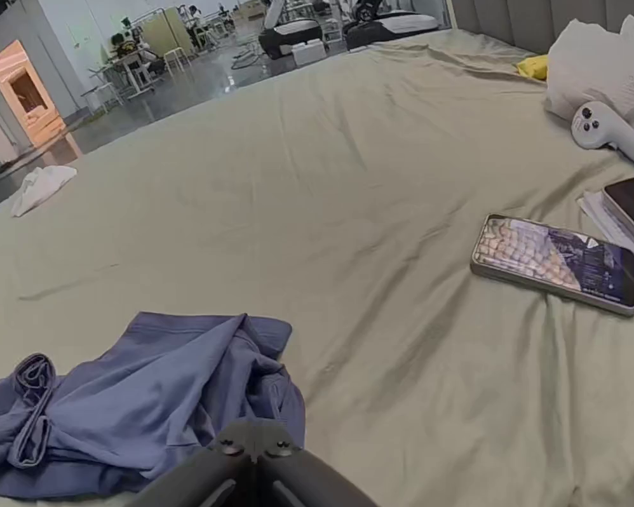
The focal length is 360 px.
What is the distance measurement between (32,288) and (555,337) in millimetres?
662

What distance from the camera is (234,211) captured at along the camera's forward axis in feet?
1.475

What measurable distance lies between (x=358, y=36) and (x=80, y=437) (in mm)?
2718

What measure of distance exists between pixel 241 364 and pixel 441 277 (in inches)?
6.95

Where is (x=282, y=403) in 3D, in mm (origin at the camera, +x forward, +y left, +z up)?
(224, 21, -99)

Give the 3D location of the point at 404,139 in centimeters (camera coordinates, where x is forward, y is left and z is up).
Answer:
(48.4, -12.6, 15.8)

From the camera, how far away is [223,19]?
5687 mm

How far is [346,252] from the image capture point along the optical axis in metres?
0.344

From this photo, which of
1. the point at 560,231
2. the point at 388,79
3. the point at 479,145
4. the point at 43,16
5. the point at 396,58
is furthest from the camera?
the point at 43,16

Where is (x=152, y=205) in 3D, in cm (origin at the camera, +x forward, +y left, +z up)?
(53.4, 26.3, 7.9)

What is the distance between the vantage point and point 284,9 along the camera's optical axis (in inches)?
138.19

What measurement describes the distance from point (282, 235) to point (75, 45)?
7.572 metres

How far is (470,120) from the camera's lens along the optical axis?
0.483 metres

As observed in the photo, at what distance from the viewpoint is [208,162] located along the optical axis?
601 mm

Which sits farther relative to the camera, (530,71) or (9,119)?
(9,119)

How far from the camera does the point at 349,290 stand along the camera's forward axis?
0.308m

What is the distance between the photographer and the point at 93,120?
494.2 centimetres

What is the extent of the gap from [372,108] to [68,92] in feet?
23.840

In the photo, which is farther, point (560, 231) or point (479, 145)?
point (479, 145)

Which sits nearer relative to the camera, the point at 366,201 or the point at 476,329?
the point at 476,329

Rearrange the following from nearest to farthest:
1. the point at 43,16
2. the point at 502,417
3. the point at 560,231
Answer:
1. the point at 502,417
2. the point at 560,231
3. the point at 43,16

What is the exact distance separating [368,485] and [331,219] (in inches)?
10.48

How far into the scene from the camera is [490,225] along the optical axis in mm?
319
